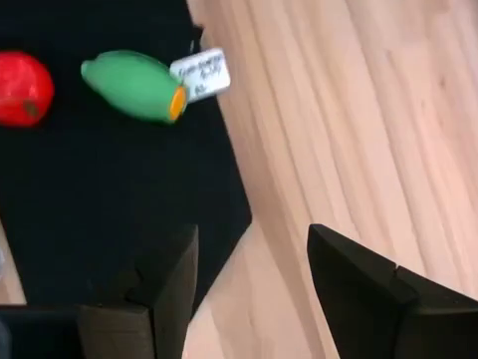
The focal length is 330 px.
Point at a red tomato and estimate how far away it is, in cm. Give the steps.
Pixel: (14, 88)
Edge pixels: (13, 51), (13, 126)
Span in the image = 126 − 51 = 75 px
Real span ≈ 6.1 cm
Distance from the camera = focal length × real span ÷ span in the image = 330 × 6.1 ÷ 75 = 26.8 cm
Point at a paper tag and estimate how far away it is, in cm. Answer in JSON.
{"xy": [201, 75], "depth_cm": 29.6}
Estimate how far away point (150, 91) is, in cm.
26.3
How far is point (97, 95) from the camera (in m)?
0.297
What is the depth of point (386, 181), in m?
0.308
